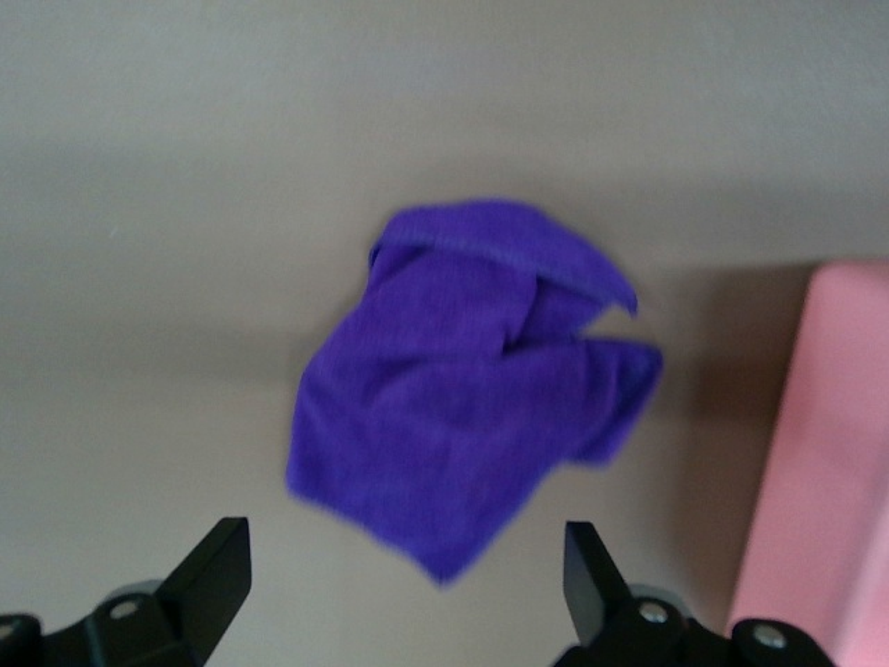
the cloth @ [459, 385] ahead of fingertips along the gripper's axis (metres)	0.118
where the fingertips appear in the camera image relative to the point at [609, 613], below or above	above
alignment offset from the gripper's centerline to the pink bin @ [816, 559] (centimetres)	right: 19.5 and down: 6.3
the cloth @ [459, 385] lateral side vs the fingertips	right
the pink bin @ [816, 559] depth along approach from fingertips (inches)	3.7
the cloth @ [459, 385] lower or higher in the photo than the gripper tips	higher
